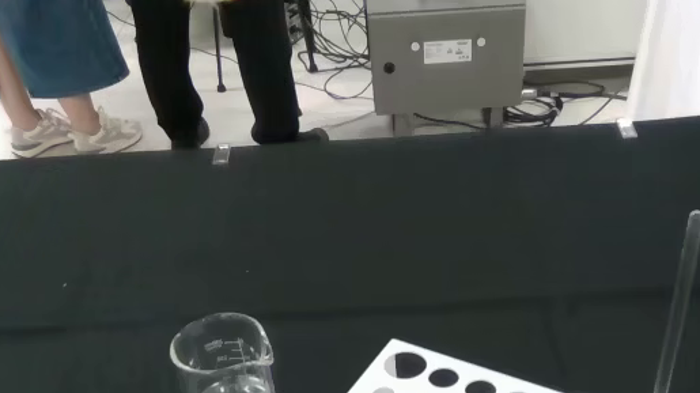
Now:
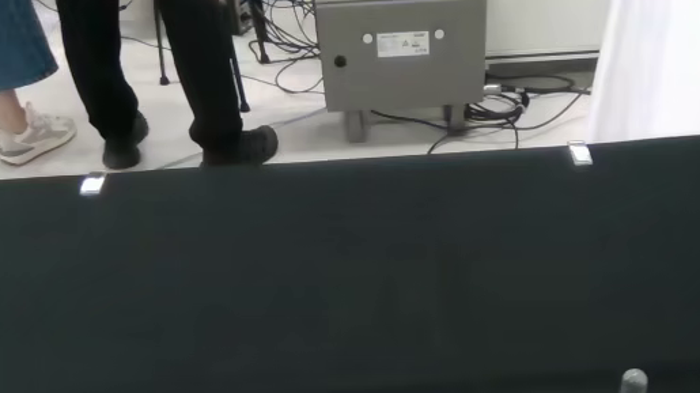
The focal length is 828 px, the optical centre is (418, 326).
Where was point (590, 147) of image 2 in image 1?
[635, 123]
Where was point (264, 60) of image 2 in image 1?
[313, 69]
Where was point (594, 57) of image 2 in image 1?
[626, 62]
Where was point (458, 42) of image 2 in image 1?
[498, 50]
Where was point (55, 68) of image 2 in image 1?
[126, 73]
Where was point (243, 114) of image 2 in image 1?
[300, 117]
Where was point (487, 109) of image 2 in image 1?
[524, 112]
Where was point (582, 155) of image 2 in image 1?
[629, 129]
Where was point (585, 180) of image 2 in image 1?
[630, 149]
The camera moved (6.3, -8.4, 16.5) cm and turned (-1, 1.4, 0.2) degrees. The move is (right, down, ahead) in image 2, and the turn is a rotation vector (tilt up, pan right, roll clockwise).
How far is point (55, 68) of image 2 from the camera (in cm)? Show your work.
Match in image 1: (126, 73)
Lens distortion: small
Corrected for the turn = (126, 73) rotated by (1, -1.4, -0.2) degrees = (100, 56)
Disparity in x = 100 - 55 = 45 px
Pixels from centre = 100 - 418 = -318 px
Depth = (focal length * move right - pixels from centre * move ahead) / disparity = (828 * 6.3 - (-318) * 16.5) / 45 = (5216.4 - (-5247)) / 45 = 10463.4 / 45 = 232.5 cm
